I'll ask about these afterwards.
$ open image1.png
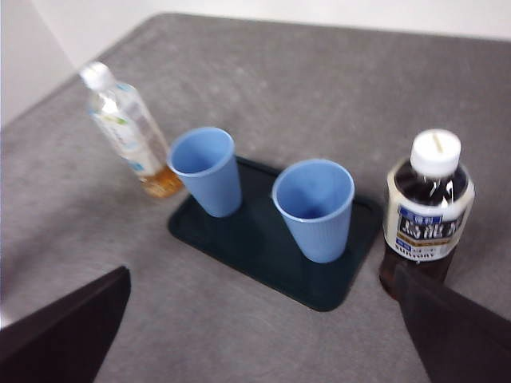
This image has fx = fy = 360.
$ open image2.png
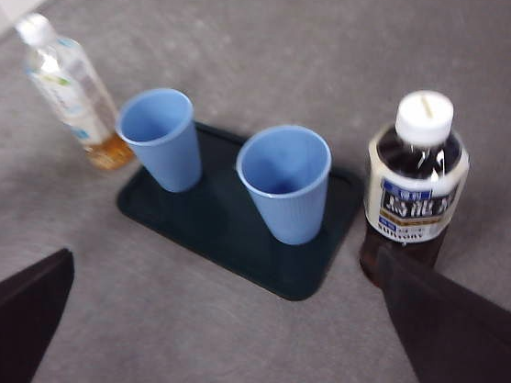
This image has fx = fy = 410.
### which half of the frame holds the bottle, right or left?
left

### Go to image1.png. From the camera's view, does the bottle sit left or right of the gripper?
left

